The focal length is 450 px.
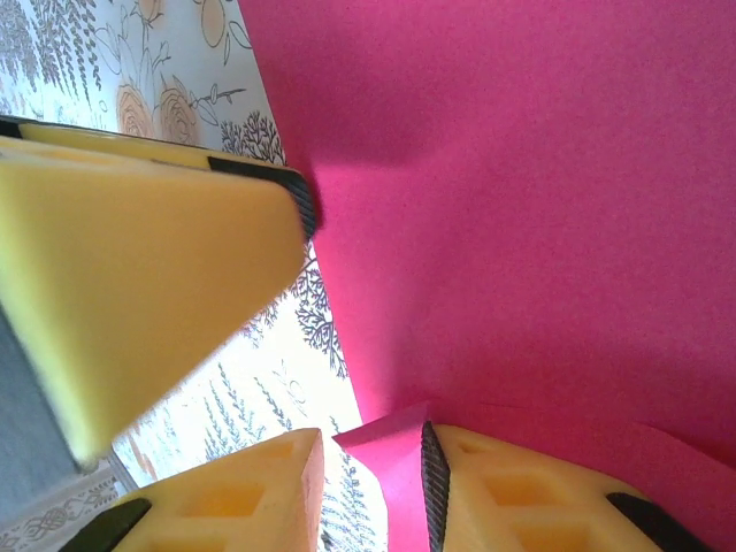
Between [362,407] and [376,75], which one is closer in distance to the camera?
[376,75]

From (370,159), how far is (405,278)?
24 mm

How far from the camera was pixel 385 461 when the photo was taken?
0.096 meters

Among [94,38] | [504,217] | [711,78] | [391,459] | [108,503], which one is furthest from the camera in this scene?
[108,503]

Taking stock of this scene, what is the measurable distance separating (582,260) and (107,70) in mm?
191

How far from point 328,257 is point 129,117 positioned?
12.2 cm

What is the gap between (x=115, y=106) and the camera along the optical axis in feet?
0.586

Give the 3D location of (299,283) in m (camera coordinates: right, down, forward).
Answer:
(-0.018, 0.002, 0.116)

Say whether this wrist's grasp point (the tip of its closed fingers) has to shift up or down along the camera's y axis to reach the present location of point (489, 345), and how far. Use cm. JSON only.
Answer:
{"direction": "up", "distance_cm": 2.4}

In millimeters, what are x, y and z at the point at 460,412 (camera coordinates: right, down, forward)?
(17, 26, 86)

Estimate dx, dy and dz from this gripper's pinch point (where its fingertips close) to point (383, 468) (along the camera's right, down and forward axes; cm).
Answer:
(0.1, 0.7, 0.5)

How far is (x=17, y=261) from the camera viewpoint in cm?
4.4

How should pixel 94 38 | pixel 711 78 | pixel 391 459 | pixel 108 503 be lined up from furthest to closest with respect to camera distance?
pixel 108 503, pixel 94 38, pixel 391 459, pixel 711 78

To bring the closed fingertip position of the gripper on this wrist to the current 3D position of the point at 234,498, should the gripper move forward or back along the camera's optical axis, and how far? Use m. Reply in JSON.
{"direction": "back", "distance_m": 0.023}

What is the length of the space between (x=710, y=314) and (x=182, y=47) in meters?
0.137

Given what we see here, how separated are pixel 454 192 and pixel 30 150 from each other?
0.058m

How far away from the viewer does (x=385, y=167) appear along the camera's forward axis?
0.083 metres

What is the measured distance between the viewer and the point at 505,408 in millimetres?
78

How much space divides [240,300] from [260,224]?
11mm

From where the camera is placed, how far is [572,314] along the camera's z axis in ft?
0.211

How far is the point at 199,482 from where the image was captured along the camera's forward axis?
68 mm

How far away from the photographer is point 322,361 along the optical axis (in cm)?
11.9

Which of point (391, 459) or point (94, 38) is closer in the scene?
point (391, 459)

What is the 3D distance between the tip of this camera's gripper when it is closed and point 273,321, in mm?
55

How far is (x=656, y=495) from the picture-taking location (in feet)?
0.203

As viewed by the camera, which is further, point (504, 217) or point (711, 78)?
point (504, 217)

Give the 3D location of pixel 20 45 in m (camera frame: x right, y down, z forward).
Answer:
(-0.214, -0.140, 0.271)
